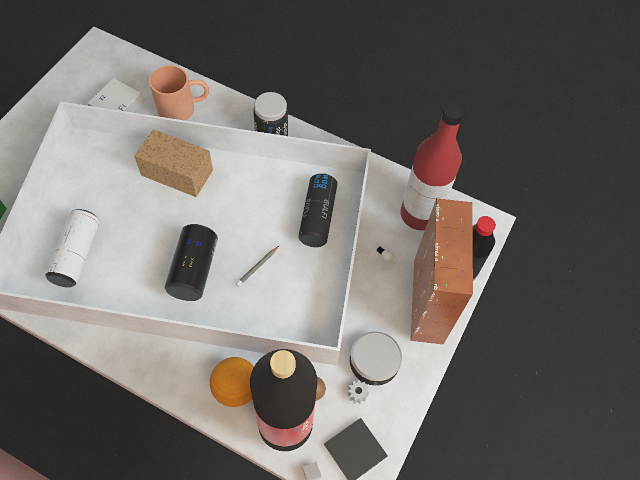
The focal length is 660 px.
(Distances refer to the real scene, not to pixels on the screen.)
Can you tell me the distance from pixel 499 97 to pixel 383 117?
1.372 feet

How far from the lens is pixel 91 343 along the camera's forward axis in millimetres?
1117

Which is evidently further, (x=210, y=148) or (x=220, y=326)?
(x=210, y=148)

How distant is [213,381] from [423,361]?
35.4cm

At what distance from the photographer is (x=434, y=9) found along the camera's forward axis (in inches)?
97.66

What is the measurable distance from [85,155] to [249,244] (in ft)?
1.251

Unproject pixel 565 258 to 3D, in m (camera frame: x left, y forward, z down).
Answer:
(-0.738, 1.992, 0.056)

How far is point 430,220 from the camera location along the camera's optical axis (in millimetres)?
1063

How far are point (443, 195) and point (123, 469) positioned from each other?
108.9cm

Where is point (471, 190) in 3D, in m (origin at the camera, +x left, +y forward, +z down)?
(-0.480, 2.098, -0.157)

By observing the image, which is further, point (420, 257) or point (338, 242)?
point (338, 242)

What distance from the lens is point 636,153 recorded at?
7.188 feet

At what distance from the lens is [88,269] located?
3.870 ft

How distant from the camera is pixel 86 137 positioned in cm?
131.7

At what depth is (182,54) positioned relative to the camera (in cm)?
232.9

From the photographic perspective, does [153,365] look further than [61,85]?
No

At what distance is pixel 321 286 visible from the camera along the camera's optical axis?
1180 millimetres

